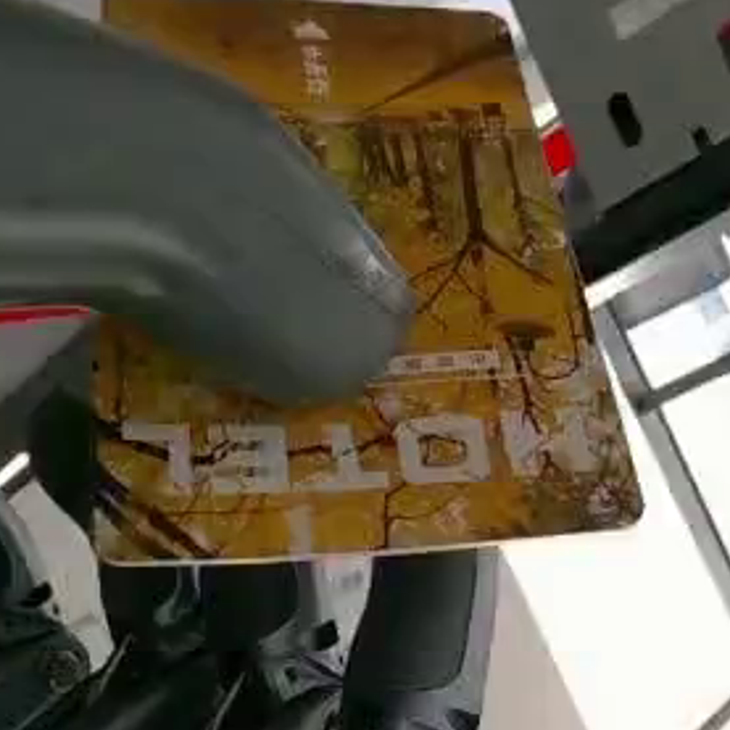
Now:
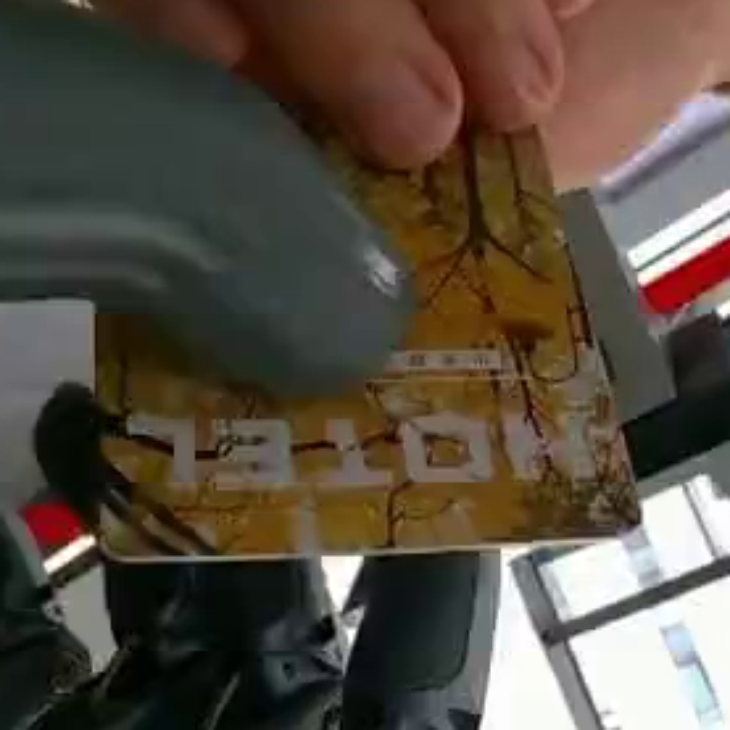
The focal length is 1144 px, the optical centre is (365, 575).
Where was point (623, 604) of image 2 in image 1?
[712, 367]
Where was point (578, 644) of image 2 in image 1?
[670, 409]
